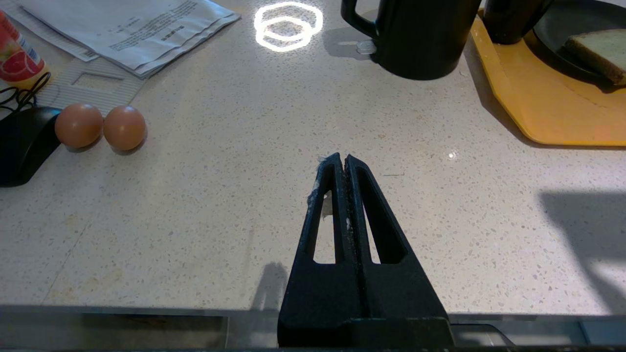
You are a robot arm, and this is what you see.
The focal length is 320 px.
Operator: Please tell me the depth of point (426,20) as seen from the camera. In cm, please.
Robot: 39.8 cm
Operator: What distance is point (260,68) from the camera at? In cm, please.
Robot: 47.8 cm
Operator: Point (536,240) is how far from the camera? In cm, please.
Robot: 32.6 cm
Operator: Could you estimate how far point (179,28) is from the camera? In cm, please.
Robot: 52.3 cm
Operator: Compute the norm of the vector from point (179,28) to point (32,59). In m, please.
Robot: 0.205 m
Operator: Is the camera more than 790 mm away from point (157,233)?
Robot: nope
